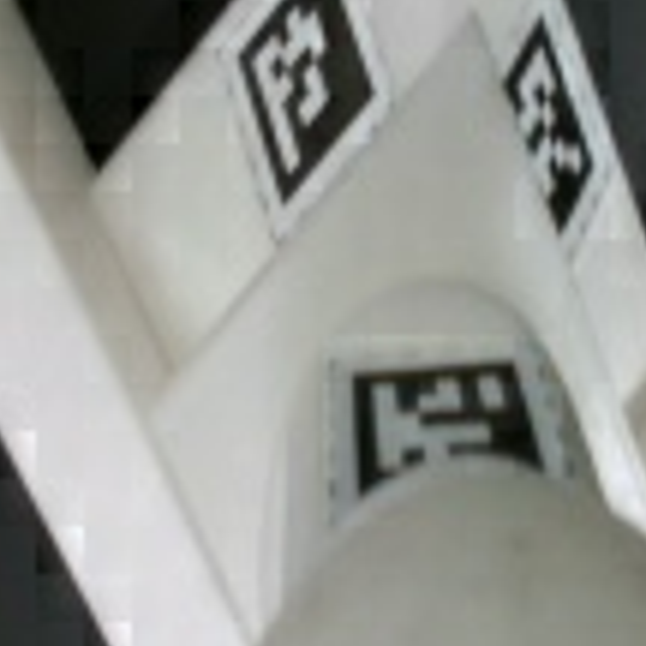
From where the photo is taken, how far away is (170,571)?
180 millimetres

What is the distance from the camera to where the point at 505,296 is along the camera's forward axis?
13.0 cm

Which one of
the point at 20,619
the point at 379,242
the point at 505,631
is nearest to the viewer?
the point at 505,631

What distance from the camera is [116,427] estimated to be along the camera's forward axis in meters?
0.174

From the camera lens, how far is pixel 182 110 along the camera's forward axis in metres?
0.182

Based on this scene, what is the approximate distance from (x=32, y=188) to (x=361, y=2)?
0.061 meters

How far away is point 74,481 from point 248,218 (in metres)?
0.042

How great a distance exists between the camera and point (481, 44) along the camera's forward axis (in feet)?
0.412

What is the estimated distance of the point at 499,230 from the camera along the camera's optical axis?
12.9 centimetres

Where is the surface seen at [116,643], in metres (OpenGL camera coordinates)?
(-0.039, -0.034, -0.182)

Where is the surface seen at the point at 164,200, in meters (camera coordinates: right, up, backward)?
(-0.031, 0.013, -0.185)

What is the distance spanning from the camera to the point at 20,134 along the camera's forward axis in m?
0.173

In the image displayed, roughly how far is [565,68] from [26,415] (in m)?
0.106

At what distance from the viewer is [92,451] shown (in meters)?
0.175

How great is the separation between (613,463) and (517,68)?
53 mm

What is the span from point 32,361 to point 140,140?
0.032m

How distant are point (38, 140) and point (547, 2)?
3.76 inches

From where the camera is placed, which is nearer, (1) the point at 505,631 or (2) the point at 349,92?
(1) the point at 505,631

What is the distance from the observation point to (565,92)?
0.178 meters

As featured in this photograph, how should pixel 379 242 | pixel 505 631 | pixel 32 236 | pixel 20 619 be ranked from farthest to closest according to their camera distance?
pixel 20 619 → pixel 32 236 → pixel 379 242 → pixel 505 631

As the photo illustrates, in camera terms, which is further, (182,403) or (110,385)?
(110,385)

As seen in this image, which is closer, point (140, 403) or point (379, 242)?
point (379, 242)

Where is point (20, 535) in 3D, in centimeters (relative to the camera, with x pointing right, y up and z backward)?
(-6.6, -2.6, -21.0)
